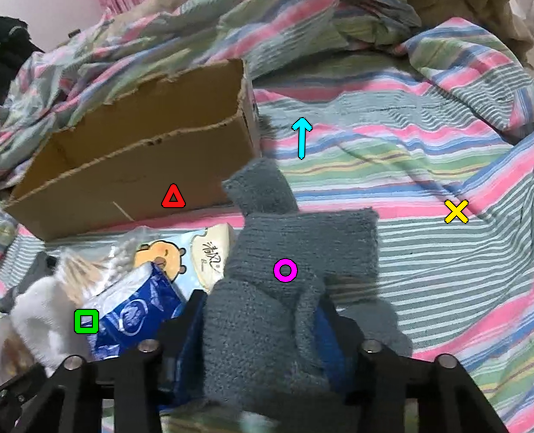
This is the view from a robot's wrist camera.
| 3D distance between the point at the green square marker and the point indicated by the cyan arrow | 230 millimetres. |
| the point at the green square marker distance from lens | 106 millimetres. |
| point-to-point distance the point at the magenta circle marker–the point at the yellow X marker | 127 millimetres. |
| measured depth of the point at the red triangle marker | 177 millimetres. |
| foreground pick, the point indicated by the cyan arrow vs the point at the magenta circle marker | The point at the magenta circle marker. |
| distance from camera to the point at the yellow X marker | 142 millimetres. |
